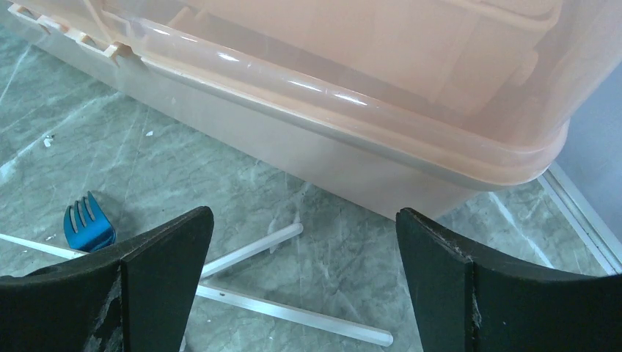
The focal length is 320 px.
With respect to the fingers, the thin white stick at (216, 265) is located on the left.
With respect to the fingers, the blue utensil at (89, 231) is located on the left.
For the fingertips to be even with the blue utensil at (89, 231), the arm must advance 13 mm.
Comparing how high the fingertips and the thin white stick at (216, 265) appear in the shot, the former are higher.
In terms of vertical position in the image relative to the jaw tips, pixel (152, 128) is further up.
